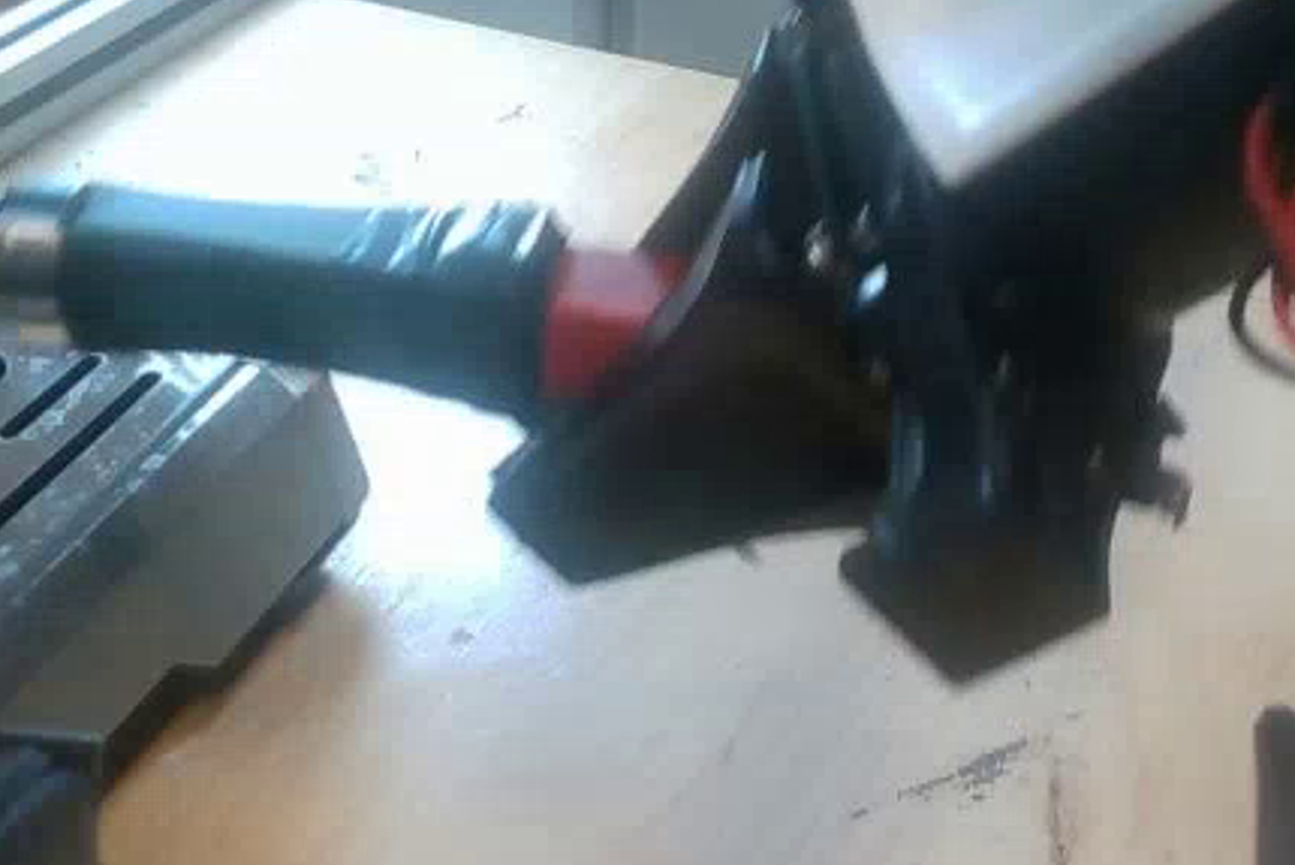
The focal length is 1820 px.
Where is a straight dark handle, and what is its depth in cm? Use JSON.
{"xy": [426, 299], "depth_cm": 25.8}
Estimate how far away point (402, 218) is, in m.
0.269
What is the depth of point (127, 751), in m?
0.392
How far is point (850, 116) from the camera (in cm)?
23.9
